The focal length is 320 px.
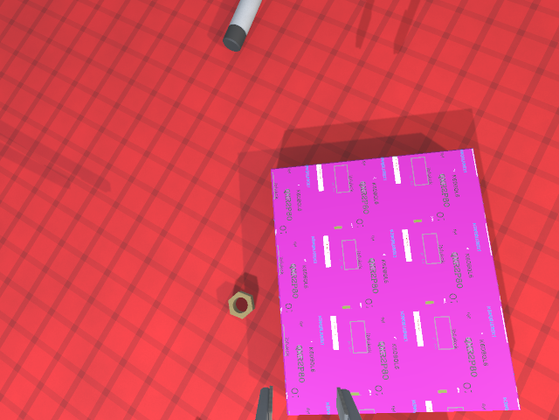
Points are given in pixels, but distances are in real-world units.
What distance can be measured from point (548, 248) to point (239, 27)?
272 millimetres

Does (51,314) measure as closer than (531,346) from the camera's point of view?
No

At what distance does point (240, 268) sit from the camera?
23.8 centimetres

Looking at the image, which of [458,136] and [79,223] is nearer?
[458,136]

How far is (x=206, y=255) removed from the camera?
24.2 cm

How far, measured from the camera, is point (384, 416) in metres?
0.211

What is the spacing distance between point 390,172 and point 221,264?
13.6 centimetres

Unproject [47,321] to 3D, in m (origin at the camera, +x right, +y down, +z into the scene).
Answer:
(-0.178, 0.085, 0.249)

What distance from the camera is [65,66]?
0.285m

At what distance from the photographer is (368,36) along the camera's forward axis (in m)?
0.256

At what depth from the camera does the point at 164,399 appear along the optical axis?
229mm

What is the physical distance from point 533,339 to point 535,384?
2.7 cm

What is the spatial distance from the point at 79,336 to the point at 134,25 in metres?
0.260

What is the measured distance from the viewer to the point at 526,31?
9.49 inches

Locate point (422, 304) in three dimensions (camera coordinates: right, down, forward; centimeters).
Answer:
(8.7, 5.8, 19.8)

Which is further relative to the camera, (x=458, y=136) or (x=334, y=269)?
(x=458, y=136)

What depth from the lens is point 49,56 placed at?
0.948 ft
